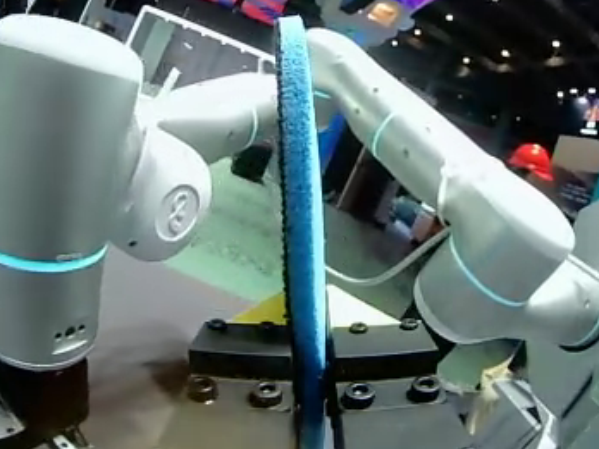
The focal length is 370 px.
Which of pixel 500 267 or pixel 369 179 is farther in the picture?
pixel 369 179

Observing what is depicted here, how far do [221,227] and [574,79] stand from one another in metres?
7.541

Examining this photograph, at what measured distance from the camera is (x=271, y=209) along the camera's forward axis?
4.708 metres

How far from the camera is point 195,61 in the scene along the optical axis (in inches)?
256.86

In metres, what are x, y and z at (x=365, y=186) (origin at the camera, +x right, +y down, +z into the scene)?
(1.120, -0.633, 6.099)

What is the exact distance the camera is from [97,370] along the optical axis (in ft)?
1.744

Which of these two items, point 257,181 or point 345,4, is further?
point 345,4

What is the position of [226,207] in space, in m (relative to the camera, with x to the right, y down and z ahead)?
(-0.831, -0.181, 4.100)

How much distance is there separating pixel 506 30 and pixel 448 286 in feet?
25.990

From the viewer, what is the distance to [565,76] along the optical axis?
5817 millimetres

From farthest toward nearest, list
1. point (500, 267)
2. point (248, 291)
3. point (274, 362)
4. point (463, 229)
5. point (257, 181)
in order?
point (257, 181), point (248, 291), point (463, 229), point (500, 267), point (274, 362)

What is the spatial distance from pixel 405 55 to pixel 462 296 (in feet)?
24.124

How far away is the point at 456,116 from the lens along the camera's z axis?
21.672ft

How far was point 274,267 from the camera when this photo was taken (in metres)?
3.252

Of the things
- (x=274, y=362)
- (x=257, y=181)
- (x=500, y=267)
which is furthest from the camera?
(x=257, y=181)

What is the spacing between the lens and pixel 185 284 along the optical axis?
0.943 metres

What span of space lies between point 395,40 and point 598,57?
14.643ft

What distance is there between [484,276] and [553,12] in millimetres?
7376

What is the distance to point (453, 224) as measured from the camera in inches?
14.47

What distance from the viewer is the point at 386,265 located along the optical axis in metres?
4.440

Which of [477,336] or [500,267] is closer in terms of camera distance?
[500,267]

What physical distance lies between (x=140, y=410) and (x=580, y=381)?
66.8 centimetres

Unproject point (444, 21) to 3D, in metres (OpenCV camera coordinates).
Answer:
(3.000, -4.116, 6.238)
